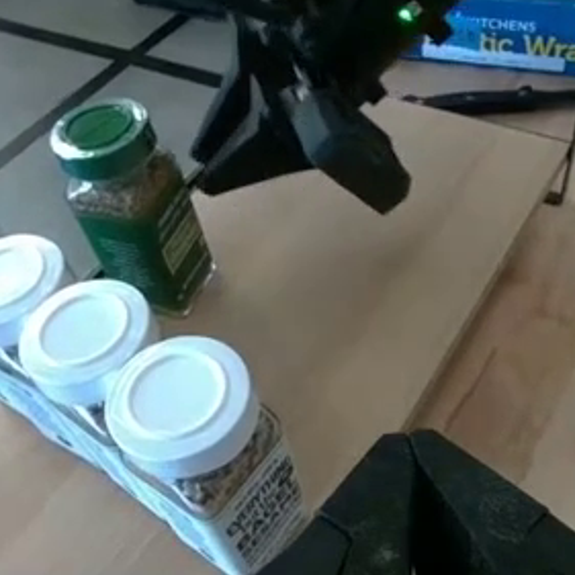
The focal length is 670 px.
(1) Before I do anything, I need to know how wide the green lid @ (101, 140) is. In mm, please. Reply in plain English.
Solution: The green lid @ (101, 140) is approximately 41 mm in width.
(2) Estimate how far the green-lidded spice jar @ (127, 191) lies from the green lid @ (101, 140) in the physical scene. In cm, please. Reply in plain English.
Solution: The green lid @ (101, 140) and the green-lidded spice jar @ (127, 191) are 2.4 cm apart.
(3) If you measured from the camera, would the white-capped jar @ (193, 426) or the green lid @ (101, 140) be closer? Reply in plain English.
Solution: Of the white-capped jar @ (193, 426) and the green lid @ (101, 140), the shallower in depth is the white-capped jar.
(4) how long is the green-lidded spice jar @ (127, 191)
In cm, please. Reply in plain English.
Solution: At full length, the green-lidded spice jar @ (127, 191) measures close to 11.2 cm.
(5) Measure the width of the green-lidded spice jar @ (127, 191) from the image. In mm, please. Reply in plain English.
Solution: The width of the green-lidded spice jar @ (127, 191) is 52 mm.
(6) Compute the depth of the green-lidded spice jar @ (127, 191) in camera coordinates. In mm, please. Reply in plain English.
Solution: In camera coordinates, the green-lidded spice jar @ (127, 191) has a depth of 296 mm.
